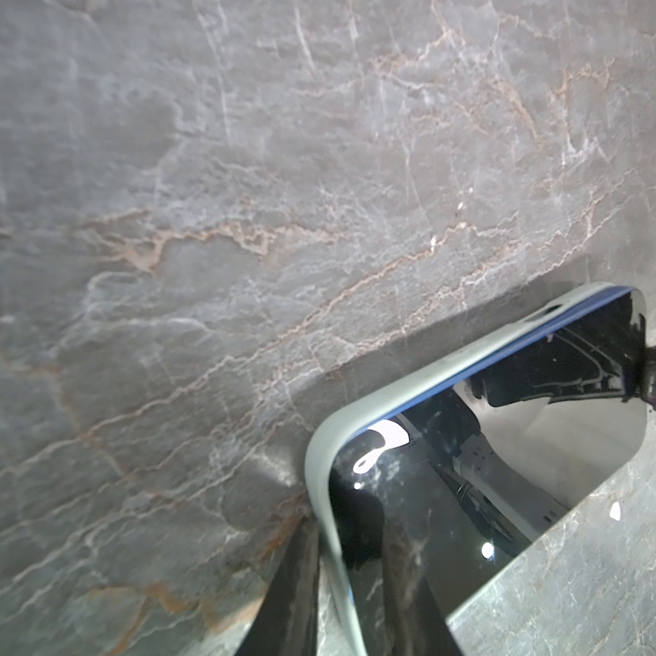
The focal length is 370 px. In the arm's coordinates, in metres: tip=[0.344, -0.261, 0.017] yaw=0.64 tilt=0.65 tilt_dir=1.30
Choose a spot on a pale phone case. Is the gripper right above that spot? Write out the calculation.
Pale phone case: pixel (324, 472)
Where the gripper would land: (346, 535)
Gap right in the image ≈ -0.007 m
Gap up in the image ≈ 0.018 m
Image right, in the arm's axes = (cos(yaw), sin(yaw)) = (cos(0.64), sin(0.64)) = (0.802, 0.597)
Image up, in the arm's axes = (-sin(yaw), cos(yaw)) = (-0.597, 0.802)
Move = gap right × image right + gap up × image up = -0.007 × (0.802, 0.597) + 0.018 × (-0.597, 0.802) = (-0.016, 0.010) m
Goal = tip + move = (0.344, -0.261) + (-0.016, 0.010) = (0.328, -0.251) m
Length of the move = √((-0.016)² + 0.010²) = 0.019 m
Lined up (within 0.02 m)? 0.019 < 0.02, so yes
